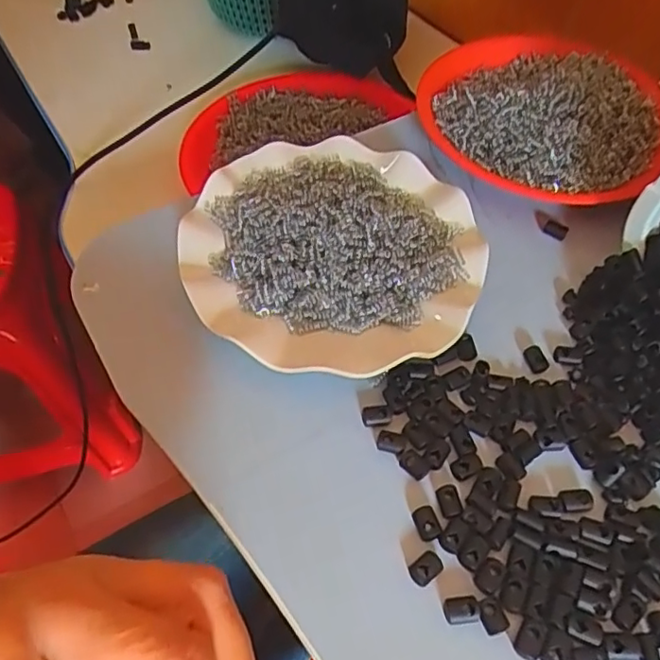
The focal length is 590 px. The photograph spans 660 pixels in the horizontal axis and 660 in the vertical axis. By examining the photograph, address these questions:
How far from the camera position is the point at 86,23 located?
2.136 ft

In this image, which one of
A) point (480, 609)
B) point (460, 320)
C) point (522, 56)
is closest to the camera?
point (480, 609)

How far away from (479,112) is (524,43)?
0.358 ft

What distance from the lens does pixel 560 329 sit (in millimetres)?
354

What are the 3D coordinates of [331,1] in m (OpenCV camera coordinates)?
(0.001, -0.328, 0.586)

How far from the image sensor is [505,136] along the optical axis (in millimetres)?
412

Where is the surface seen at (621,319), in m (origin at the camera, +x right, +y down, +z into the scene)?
(0.169, -0.006, 0.340)

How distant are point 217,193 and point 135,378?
0.13 metres

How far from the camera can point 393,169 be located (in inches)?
16.34

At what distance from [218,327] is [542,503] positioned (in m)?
0.19

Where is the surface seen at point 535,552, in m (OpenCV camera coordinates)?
(0.097, 0.105, 0.277)

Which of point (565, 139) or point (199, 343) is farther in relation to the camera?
point (565, 139)

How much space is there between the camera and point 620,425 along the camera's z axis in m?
0.31

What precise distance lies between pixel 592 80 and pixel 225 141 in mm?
305

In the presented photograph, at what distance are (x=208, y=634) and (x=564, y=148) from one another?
37.2 cm

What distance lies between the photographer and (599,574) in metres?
0.27

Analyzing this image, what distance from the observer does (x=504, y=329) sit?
369 mm

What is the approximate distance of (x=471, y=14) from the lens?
73.0cm

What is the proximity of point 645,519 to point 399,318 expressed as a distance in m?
0.16

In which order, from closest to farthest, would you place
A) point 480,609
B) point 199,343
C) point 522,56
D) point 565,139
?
point 480,609 < point 199,343 < point 565,139 < point 522,56

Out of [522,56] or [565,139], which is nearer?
[565,139]

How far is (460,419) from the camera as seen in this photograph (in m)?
0.32

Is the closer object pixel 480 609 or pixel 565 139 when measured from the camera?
pixel 480 609
